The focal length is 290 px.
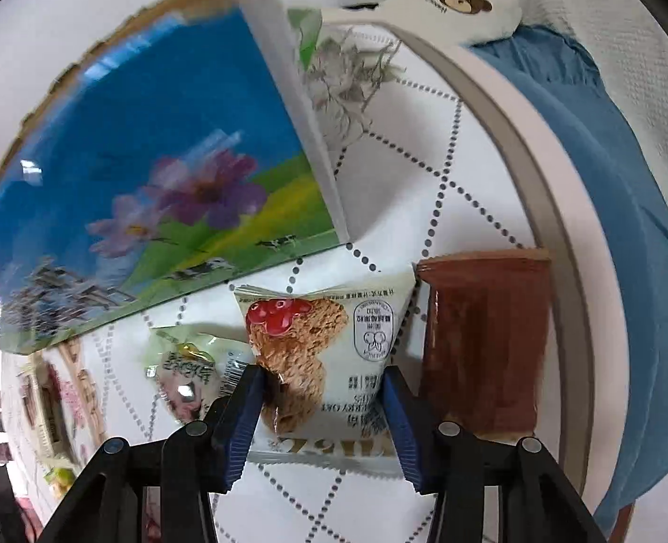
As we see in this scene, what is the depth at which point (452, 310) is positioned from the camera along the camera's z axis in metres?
0.109

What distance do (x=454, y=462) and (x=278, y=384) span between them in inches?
2.76

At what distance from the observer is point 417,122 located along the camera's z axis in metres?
0.140

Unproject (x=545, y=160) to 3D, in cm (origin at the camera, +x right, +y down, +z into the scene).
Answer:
(10.7, -5.9, 11.2)

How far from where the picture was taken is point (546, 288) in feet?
0.333

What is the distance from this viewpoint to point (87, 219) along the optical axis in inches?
3.14

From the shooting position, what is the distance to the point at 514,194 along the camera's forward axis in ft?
0.374

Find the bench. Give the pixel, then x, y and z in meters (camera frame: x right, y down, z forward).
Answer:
[416,142], at (0.042, -0.066, 0.135)

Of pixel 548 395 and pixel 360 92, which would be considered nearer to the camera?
pixel 548 395

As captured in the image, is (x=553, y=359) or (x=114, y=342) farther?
(x=114, y=342)

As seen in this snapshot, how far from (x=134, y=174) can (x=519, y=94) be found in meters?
0.196

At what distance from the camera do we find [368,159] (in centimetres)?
13.9

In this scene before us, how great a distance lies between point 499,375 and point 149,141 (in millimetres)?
147

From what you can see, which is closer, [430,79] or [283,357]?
[283,357]

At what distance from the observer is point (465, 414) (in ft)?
0.326

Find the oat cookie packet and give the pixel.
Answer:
(327, 355)

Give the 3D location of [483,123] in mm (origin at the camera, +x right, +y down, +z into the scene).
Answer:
(81, -82, 129)

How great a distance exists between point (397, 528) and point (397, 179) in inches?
6.57

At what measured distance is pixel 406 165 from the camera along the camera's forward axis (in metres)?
0.132
